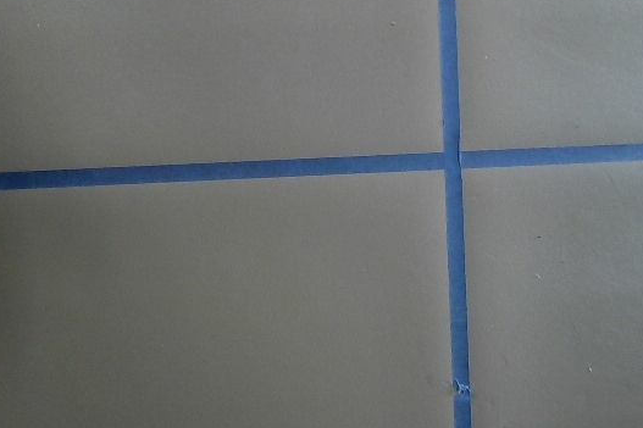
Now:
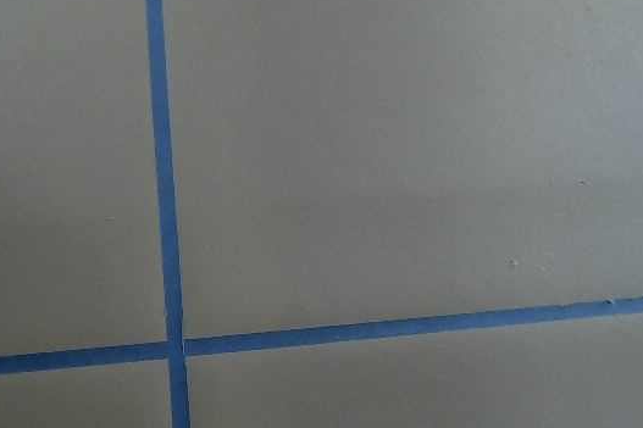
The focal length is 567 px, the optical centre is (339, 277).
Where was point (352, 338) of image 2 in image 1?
[626, 159]
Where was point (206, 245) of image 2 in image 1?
[485, 56]
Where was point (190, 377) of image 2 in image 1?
[466, 189]
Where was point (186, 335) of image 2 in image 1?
[462, 147]
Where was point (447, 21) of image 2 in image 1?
out of view
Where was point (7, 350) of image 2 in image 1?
[293, 153]
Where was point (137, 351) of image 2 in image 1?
[415, 161]
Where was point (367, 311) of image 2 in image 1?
out of view
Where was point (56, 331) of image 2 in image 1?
[338, 136]
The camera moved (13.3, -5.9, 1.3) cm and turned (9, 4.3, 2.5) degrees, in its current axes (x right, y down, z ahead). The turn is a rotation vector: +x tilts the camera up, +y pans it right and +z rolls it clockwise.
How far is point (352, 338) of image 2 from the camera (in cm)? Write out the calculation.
In image 1: (626, 159)
Lens distortion: small
Corrected for the turn = (626, 159) rotated by (-9, -4.3, -2.5) degrees = (566, 241)
Disparity in x = 566 - 352 = 214 px
Pixels from centre = 566 - 339 = 227 px
Depth = (focal length * move right - pixels from centre * move ahead) / disparity = (567 * 13.3 - 227 * 1.3) / 214 = (7541.1 - 295.1) / 214 = 7246 / 214 = 33.9 cm
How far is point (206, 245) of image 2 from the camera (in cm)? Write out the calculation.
In image 1: (485, 56)
Lens distortion: small
Corrected for the turn = (485, 56) rotated by (-9, -4.3, -2.5) degrees = (427, 151)
Disparity in x = 427 - 206 = 221 px
Pixels from centre = 427 - 339 = 88 px
Depth = (focal length * move right - pixels from centre * move ahead) / disparity = (567 * 13.3 - 88 * 1.3) / 221 = (7541.1 - 114.4) / 221 = 7426.7 / 221 = 33.6 cm
